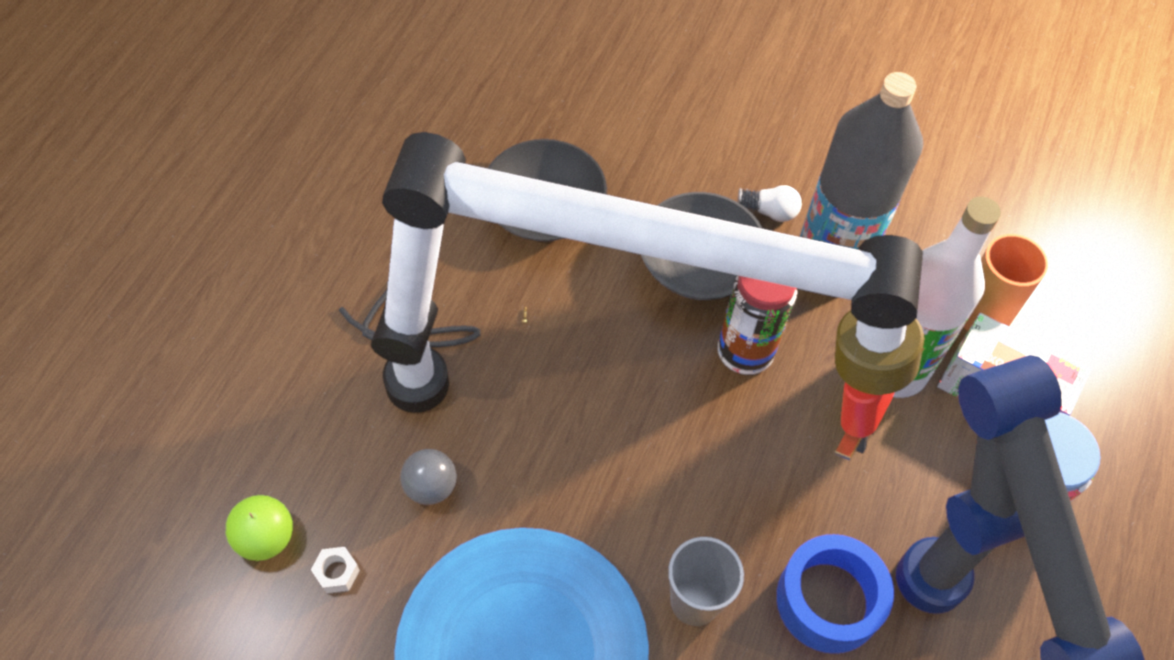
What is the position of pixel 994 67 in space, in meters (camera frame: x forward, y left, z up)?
(1.507, -0.540, 0.348)

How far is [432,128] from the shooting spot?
1.43 meters

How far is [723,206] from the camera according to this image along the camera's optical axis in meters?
1.34

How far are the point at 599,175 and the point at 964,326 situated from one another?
45.8cm

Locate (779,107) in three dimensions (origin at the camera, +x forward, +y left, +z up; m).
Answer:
(1.461, -0.247, 0.286)

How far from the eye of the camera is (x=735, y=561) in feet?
3.51

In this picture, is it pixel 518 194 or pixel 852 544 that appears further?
pixel 852 544

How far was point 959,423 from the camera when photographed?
1245 millimetres

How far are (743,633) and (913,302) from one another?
40.8cm

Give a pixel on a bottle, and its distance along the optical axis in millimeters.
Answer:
(866, 168), 1122 millimeters

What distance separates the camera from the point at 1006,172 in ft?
4.66

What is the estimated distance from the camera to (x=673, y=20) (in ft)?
5.03

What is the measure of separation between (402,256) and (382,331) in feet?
0.48

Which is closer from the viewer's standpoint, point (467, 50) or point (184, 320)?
point (184, 320)

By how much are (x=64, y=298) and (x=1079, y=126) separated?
1.26 meters

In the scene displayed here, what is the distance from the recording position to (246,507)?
1114 mm

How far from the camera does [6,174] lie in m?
1.37

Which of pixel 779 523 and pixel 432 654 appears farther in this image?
pixel 779 523
